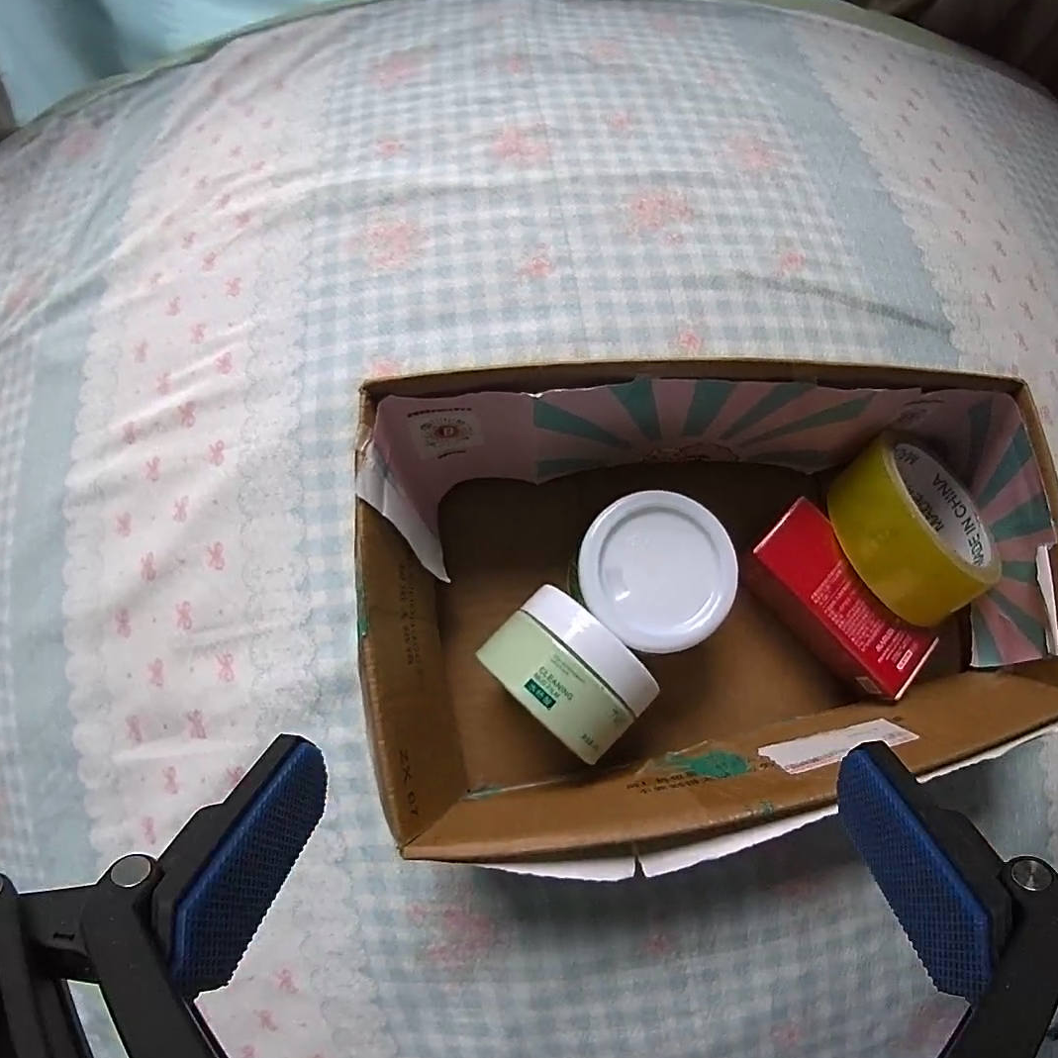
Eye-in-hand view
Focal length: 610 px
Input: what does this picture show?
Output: it shows a gripper in front of an open cardboard box with a few small items inside, all on a patterned cloth.
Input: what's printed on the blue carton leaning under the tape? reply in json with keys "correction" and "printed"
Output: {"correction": "the carton under the tape is red, not blue", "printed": "small pale text, too small to read clearly"}
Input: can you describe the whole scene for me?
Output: an open cardboard box sits on a checked, floral-patterned cloth, holding two white-lidded jars, a red carton and a roll of yellow tape. one of the jars is tipped on its side, and the tape rests against the carton. two blue-padded gripper fingers reach in from the bottom corners.
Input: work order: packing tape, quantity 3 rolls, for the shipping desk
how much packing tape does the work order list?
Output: 3 rolls
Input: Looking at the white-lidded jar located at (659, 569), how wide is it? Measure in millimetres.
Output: About 69 mm.
